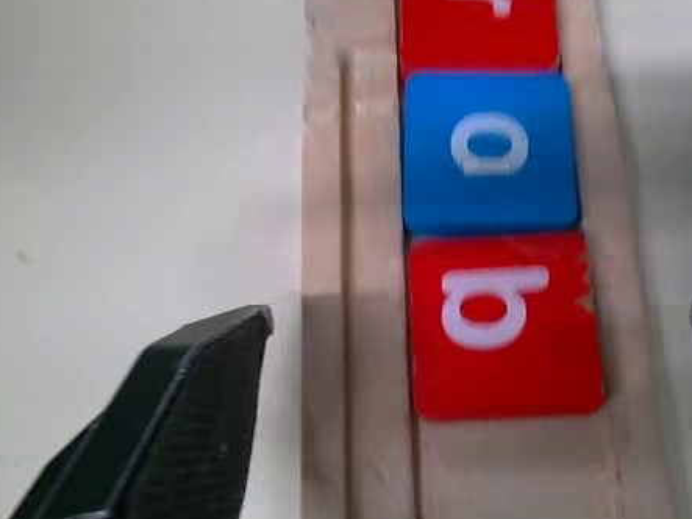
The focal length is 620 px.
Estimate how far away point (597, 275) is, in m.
0.110
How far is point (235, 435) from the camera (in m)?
0.082
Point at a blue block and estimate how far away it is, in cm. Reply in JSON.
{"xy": [489, 138], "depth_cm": 11.5}
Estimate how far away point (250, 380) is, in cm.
8.7
